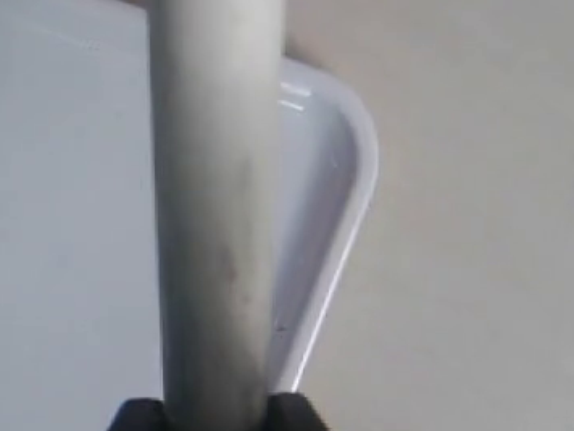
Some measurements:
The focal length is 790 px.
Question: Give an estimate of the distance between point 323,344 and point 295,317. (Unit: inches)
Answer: 0.6

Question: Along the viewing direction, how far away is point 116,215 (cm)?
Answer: 27.6

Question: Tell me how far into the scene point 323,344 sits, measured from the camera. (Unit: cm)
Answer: 28.1

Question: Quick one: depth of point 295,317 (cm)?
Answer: 27.8

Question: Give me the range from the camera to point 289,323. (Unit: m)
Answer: 0.278

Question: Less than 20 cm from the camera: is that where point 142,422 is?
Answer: Yes

